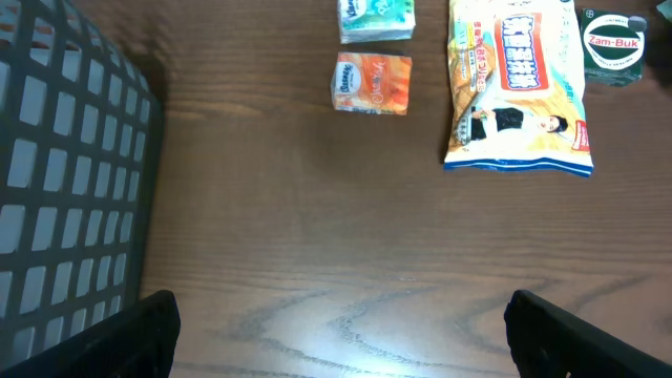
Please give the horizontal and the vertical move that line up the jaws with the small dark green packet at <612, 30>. right by 26.1 cm; up by 6.6 cm
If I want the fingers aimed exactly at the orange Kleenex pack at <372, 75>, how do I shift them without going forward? right by 3.2 cm; up by 2.7 cm
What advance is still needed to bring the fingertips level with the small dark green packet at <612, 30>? 28.6 cm
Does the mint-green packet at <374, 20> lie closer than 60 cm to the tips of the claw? yes
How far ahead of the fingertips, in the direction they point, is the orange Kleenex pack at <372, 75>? 26.9 cm
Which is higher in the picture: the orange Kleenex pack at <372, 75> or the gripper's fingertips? the orange Kleenex pack at <372, 75>
